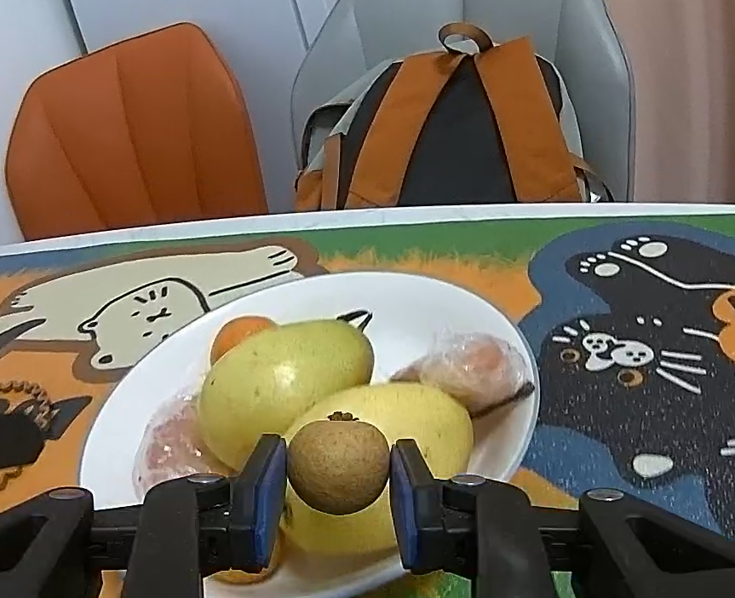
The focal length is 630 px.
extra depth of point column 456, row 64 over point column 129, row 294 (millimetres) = 245
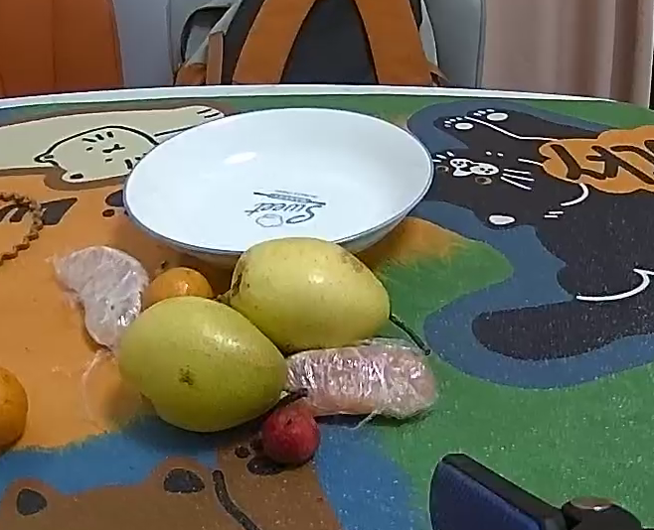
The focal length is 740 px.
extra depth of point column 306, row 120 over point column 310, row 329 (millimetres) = 208
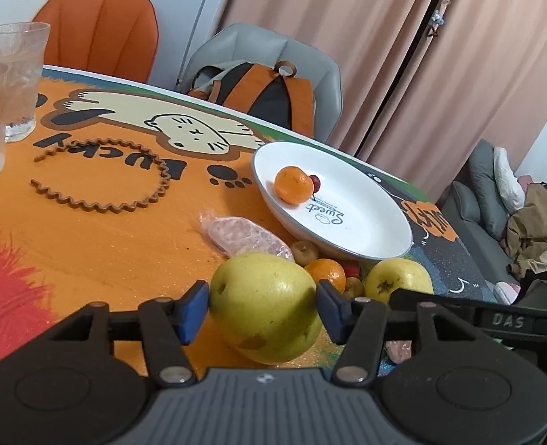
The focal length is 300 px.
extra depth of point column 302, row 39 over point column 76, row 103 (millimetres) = 983
